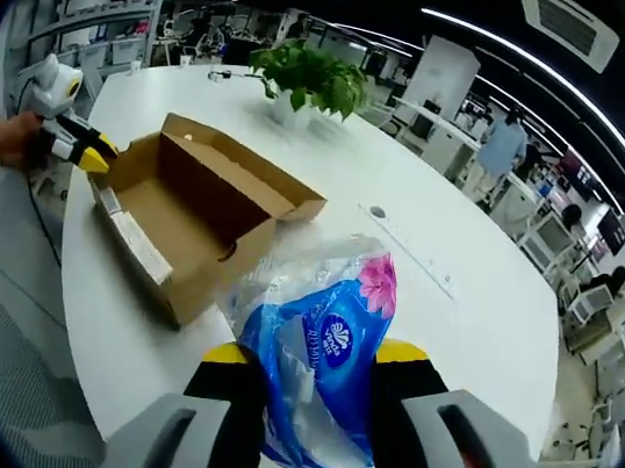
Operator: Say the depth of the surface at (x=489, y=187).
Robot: around 84.1 in
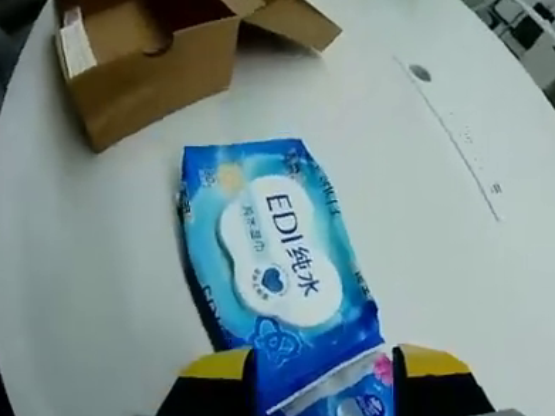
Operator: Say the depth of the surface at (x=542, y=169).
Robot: around 15.2 in
